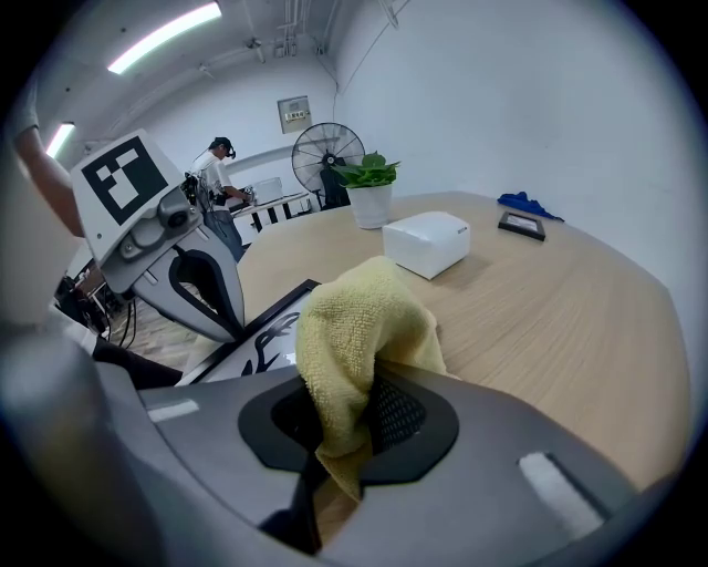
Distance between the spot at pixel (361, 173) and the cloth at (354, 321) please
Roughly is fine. about 34 cm
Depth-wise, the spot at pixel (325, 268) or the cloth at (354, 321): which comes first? the cloth at (354, 321)
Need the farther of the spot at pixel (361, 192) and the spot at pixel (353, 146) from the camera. the spot at pixel (353, 146)
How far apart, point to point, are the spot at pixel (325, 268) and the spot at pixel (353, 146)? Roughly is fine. about 202 cm
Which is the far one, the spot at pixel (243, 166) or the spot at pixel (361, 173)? the spot at pixel (243, 166)
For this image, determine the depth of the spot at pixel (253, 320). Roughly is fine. about 17 cm
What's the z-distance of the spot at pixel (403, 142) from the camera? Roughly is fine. about 108 cm
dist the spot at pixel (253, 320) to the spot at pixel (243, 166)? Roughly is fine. about 304 cm
